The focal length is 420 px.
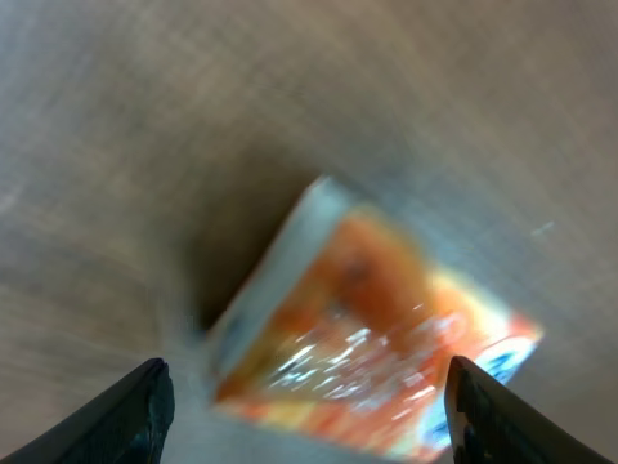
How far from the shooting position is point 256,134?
0.097 metres

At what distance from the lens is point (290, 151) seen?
4.00 inches

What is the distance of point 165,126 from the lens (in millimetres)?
89

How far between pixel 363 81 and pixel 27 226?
0.082 metres

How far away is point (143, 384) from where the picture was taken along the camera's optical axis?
0.081 metres

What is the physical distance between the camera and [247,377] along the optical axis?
10.1 cm

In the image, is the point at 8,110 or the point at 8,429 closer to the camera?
the point at 8,110

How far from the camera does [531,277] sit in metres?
0.150

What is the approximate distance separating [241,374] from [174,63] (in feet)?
0.236

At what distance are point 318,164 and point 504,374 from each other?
0.109 meters

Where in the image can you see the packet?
[374, 328]

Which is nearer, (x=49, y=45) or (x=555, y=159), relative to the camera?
(x=49, y=45)

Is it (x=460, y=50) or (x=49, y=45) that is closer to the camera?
(x=49, y=45)

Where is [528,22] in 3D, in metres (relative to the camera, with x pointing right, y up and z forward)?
(0.061, 0.058, 0.114)

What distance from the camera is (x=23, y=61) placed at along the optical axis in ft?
0.252

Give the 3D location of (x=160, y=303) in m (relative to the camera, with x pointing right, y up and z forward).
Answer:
(-0.036, -0.018, 0.102)

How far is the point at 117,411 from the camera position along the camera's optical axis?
2.77 inches

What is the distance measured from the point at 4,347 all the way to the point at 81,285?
0.022 m
